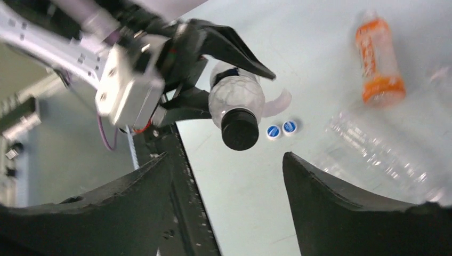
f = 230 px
Operator: Say someone nudges the orange bottle located at (383,90) straight away from the middle of the picture. Would it slide right or left?
Robot: right
Operator: With view-space z negative in front of the camera, would the orange bottle located at (383,90) or the black cap located at (239,122) have a z of smaller magnitude? Answer the orange bottle located at (383,90) or the black cap located at (239,122).
Robot: the black cap
Operator: Would a gripper moving from the white cap located at (273,130) to the orange bottle located at (383,90) need to go rightward in the frame?
Robot: yes
Operator: Suppose you list the objects from nearest to farthest relative to the camera. Is the black cap located at (239,122) listed earlier than the orange bottle located at (383,90)?
Robot: yes
